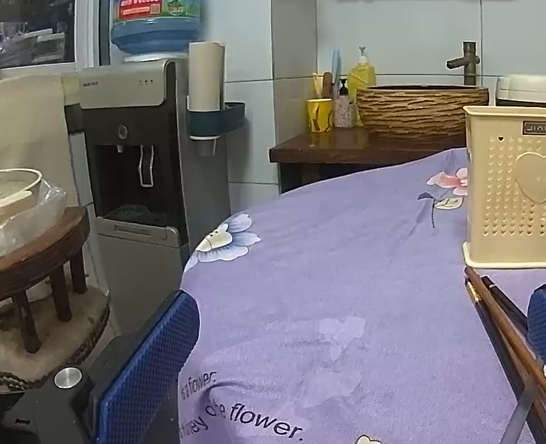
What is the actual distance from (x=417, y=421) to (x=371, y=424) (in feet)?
0.09

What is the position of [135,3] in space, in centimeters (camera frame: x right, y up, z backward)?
(-37.9, 53.0, -90.4)

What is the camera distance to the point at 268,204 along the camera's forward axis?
59.7 centimetres

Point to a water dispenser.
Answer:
[142,153]

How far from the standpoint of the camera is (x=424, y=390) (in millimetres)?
234

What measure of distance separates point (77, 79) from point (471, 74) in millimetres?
1203

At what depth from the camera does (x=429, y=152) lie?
0.92 m

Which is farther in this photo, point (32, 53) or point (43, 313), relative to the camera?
point (32, 53)

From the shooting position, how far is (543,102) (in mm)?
750

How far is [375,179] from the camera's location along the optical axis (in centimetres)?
68.3

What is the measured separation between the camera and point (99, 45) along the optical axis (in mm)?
1104

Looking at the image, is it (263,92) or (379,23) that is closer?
(263,92)

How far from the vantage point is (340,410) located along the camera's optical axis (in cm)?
23.1

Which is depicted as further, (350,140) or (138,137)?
(350,140)

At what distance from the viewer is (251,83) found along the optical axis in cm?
111.8

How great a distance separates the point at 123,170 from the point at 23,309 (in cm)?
67.3

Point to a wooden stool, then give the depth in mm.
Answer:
(35,267), 451 mm

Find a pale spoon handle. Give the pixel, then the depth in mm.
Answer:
(510, 438), 179 mm

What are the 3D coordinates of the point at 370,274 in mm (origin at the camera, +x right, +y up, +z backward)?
(93, -51, -389)

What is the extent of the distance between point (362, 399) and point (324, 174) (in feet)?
2.95
